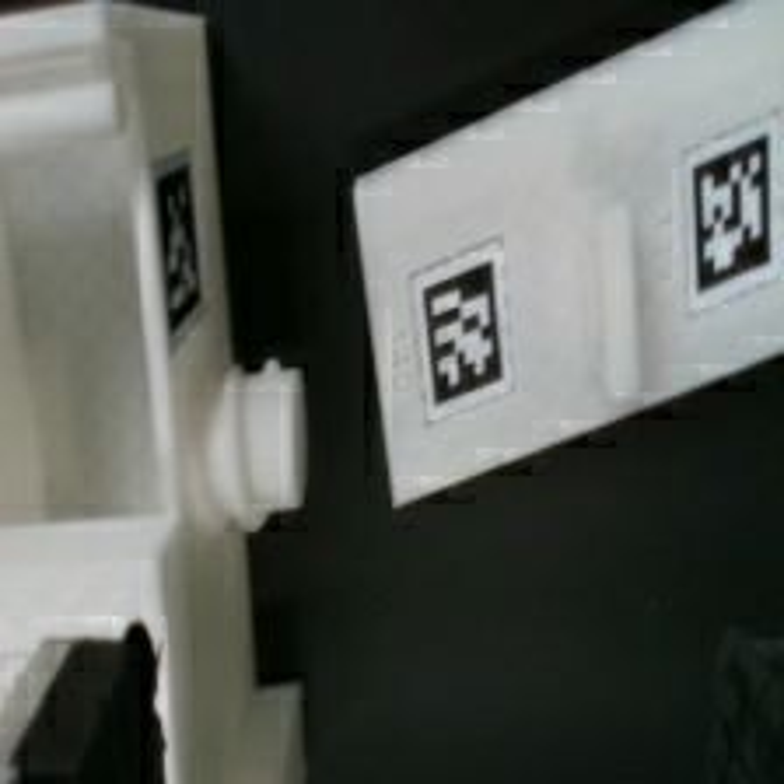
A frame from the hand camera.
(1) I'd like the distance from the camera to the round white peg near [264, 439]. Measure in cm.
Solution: 13.4 cm
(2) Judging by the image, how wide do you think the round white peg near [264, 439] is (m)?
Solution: 0.022 m
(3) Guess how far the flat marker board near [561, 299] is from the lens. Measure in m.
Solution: 0.154 m
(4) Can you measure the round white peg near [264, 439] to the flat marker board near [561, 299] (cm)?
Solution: 8.3 cm
